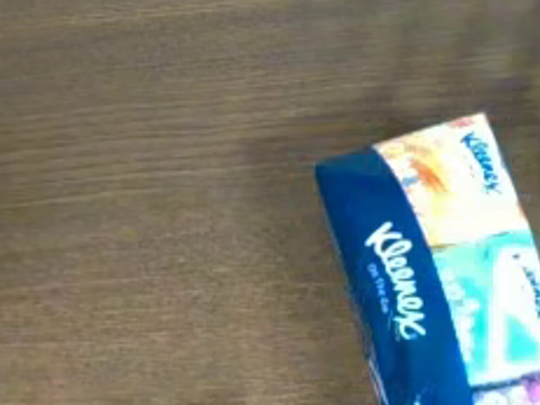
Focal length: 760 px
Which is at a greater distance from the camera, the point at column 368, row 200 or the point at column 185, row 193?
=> The point at column 185, row 193, I'd say.
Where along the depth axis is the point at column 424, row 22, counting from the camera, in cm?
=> Around 39.2 centimeters.
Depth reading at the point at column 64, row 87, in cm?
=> Approximately 41.1 centimeters.
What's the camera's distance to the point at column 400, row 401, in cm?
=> Close to 26.9 centimeters.
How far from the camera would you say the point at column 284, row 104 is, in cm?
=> The camera is 38.5 centimeters from the point at column 284, row 104.
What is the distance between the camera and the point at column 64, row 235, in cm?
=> The point at column 64, row 235 sits about 37.4 centimeters away.
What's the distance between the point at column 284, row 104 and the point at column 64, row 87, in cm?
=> roughly 12.1 centimeters
